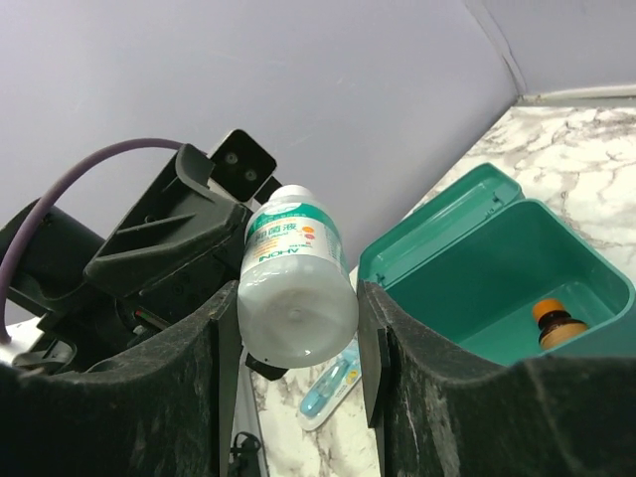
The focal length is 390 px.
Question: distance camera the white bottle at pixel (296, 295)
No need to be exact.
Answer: About 5 inches

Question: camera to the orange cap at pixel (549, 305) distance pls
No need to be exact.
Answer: About 15 inches

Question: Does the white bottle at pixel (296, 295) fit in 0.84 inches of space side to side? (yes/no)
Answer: No

